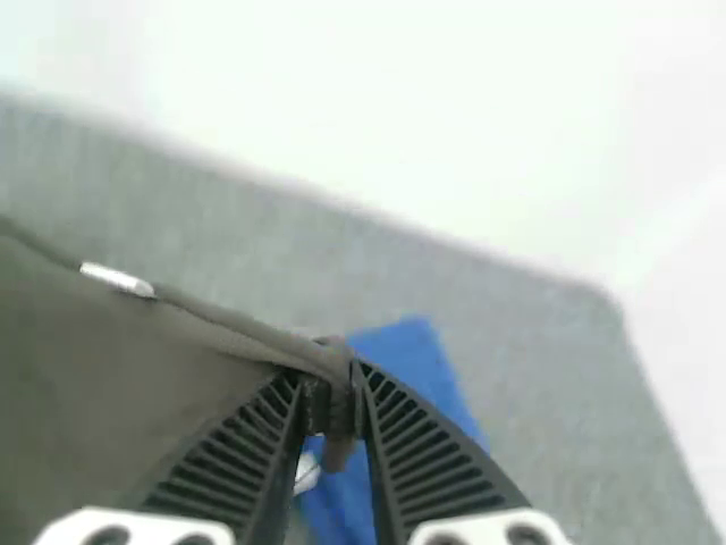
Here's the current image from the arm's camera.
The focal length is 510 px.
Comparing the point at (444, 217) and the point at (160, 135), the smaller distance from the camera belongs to the point at (160, 135).
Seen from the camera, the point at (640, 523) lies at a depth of 41cm.
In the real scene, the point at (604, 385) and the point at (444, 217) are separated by 23cm, point to point.
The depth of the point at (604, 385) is 50cm.
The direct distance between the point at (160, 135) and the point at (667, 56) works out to 45cm.
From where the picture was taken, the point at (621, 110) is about 47cm away.
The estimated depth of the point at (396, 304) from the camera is 45cm.
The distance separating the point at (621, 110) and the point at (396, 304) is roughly 27cm.
